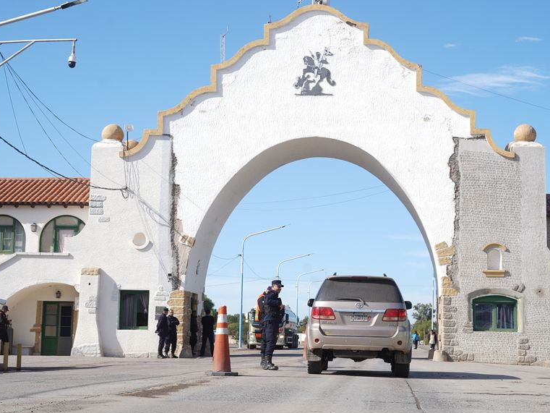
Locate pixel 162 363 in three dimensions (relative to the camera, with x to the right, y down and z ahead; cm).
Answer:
(-317, 441, 2440)

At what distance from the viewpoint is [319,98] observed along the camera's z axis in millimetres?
31110

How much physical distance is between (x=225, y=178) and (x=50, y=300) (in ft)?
31.0

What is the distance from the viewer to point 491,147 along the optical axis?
99.2 ft

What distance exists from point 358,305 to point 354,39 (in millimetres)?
16648

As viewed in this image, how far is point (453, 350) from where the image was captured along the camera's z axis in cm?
2942

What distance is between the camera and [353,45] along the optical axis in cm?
3112

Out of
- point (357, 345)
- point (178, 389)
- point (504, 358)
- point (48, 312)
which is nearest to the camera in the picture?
point (178, 389)

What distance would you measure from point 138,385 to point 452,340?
18.3 m

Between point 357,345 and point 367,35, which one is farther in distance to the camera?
point 367,35

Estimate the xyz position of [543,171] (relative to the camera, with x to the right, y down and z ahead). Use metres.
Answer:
(9.49, -1.22, 30.27)

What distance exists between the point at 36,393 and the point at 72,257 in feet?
67.6

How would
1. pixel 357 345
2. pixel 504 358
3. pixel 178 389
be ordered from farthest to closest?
pixel 504 358 > pixel 357 345 > pixel 178 389

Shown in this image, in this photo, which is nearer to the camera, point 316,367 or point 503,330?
point 316,367

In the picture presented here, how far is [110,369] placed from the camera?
19995mm

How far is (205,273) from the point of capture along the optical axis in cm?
3370

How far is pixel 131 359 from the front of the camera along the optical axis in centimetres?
2886

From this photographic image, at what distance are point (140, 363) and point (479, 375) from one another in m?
9.60

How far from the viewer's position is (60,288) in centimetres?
3486

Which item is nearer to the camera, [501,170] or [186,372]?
[186,372]

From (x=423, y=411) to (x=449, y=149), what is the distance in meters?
21.0

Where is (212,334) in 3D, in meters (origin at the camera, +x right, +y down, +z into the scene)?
(-2.31, 4.76, 32.22)

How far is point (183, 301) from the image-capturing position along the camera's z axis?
30.6 metres
